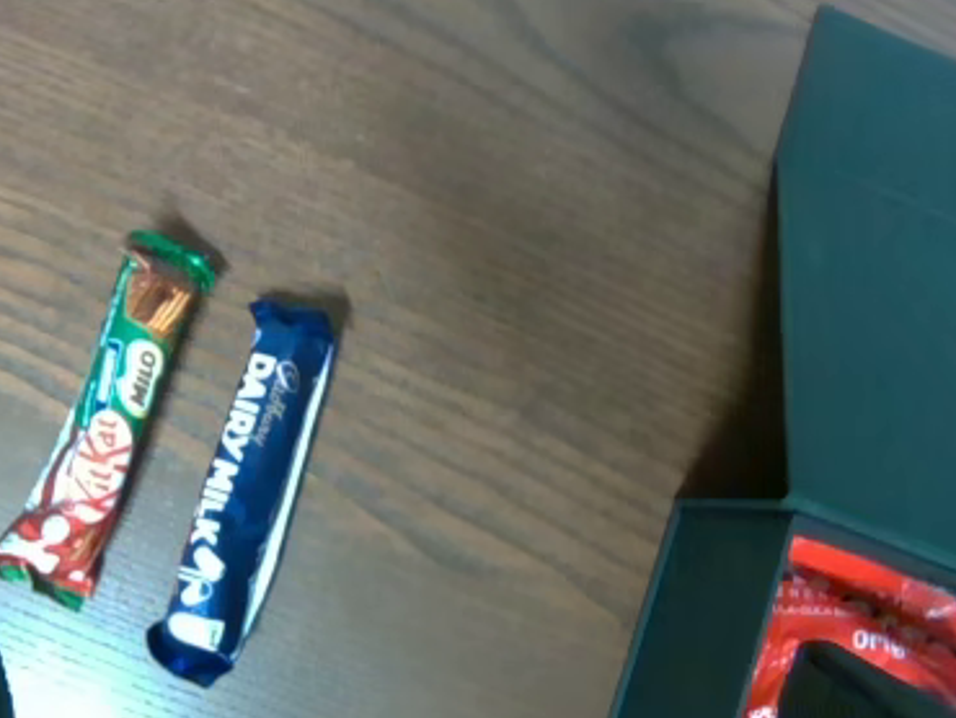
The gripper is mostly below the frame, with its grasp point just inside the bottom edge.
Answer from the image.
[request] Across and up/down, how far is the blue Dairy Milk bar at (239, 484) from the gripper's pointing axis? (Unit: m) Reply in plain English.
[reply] Aligning the claw with the blue Dairy Milk bar at (239, 484) in the gripper's frame takes 0.054 m to the left and 0.096 m down.
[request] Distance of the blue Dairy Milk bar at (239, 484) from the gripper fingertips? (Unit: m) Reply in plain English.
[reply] Around 0.219 m, I'd say.
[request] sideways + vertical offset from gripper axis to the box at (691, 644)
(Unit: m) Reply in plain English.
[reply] In the tool frame, pointing the fingers straight at the box at (691, 644) calls for a shift of 0.111 m to the right and 0.146 m down.
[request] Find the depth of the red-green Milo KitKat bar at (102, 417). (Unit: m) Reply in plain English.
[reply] I'd say 0.305 m.
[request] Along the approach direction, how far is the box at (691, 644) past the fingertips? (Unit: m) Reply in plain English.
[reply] Something like 0.161 m.
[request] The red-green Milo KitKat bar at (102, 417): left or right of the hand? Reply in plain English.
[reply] Going by the photo, left.
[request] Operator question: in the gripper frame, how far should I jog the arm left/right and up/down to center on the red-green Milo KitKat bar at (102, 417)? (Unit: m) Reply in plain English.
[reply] The gripper should go 0.103 m to the left and 0.072 m down.
